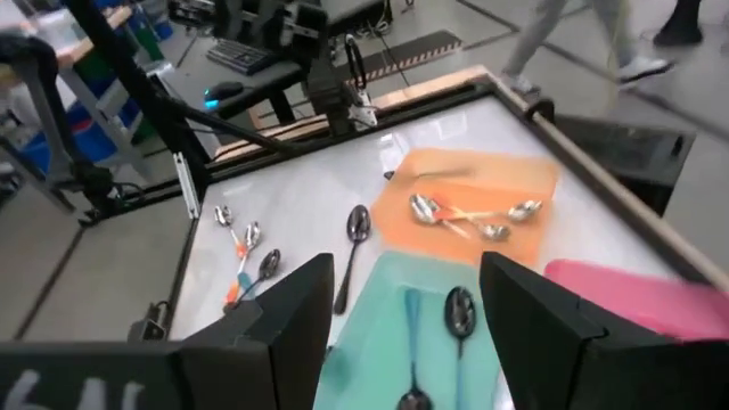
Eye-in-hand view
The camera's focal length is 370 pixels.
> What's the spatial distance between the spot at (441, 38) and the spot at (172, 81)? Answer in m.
2.556 meters
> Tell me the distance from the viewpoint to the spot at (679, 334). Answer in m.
0.410 meters
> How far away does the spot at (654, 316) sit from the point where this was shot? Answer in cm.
42.7 centimeters
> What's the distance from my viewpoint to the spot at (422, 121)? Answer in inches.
34.5 inches
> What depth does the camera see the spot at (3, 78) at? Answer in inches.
72.1 inches
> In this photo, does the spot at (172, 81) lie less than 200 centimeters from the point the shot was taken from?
yes
